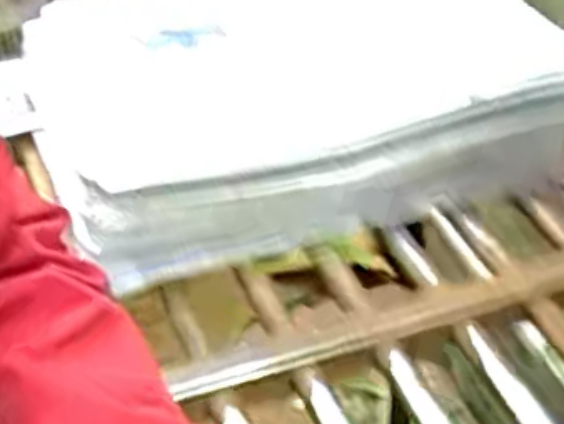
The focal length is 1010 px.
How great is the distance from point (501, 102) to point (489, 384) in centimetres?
23.1

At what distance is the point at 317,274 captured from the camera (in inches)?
29.78

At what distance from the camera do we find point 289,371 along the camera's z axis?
0.67 m

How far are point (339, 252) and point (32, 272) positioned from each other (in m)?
0.43

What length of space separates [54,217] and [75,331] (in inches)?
2.25

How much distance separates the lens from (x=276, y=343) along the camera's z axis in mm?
711

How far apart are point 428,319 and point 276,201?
14.1cm

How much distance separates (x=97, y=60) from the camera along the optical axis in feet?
2.94

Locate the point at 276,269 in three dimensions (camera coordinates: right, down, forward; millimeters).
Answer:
(-4, 43, 762)

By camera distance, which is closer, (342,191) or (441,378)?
(441,378)

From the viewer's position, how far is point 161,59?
868 millimetres

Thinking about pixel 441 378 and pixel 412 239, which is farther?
pixel 412 239

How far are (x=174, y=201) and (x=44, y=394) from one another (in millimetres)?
386

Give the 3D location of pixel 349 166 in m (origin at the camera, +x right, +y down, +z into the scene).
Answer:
(0.051, -0.034, 0.762)

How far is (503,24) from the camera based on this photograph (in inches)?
34.58

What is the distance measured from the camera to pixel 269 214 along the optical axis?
2.452 feet

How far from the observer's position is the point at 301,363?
687 mm

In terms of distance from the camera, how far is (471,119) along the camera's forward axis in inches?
30.97

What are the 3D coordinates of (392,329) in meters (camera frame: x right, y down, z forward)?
(0.079, 0.083, 0.715)

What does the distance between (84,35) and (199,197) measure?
25.0cm

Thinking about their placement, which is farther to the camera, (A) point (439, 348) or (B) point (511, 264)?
(B) point (511, 264)
